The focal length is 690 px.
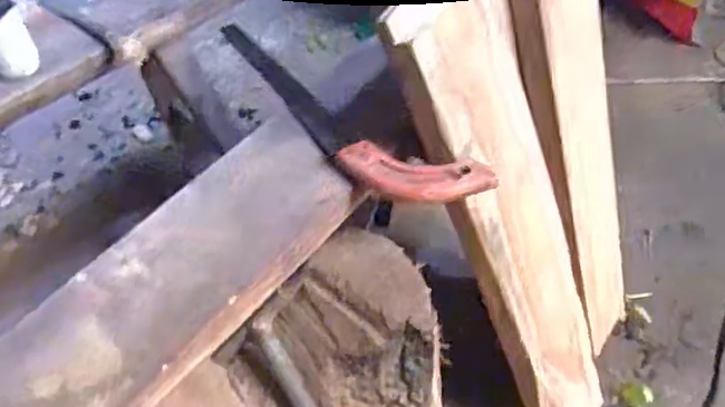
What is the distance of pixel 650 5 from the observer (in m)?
1.603

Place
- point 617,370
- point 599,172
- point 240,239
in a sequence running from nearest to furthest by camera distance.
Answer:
point 240,239 → point 599,172 → point 617,370

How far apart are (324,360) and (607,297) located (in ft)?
1.679

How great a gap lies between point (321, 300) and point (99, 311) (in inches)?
8.72

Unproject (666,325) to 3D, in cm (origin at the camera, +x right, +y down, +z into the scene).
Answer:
(47.5, 19.0, 107.6)

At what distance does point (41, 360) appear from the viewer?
1.786ft

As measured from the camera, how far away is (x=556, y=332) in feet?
2.818

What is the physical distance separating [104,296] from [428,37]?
36.4 centimetres

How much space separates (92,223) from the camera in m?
1.348

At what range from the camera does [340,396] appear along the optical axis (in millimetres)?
697

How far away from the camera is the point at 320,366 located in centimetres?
71.1

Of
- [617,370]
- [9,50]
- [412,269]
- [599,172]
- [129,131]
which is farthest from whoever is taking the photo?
[129,131]

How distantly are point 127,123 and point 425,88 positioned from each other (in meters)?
1.112

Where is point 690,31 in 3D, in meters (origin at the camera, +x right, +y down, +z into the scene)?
(0.730, -0.382, 1.533)

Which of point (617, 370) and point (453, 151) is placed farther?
point (617, 370)

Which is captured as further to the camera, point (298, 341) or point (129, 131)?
point (129, 131)

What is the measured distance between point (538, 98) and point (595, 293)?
0.338m

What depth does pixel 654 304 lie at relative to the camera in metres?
1.103

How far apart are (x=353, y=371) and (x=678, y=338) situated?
0.616m

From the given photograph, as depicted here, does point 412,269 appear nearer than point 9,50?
Yes

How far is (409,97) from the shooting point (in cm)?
63.0

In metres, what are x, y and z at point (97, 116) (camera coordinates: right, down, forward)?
(-0.612, -0.201, 1.582)

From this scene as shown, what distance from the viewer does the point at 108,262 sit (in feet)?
2.025
